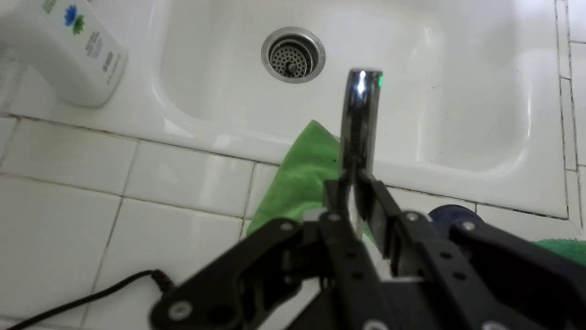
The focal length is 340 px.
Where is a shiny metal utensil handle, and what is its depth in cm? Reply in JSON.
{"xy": [365, 78], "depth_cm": 16.4}
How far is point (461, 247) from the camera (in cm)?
11.4
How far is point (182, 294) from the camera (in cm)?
8.8
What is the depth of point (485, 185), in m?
0.34
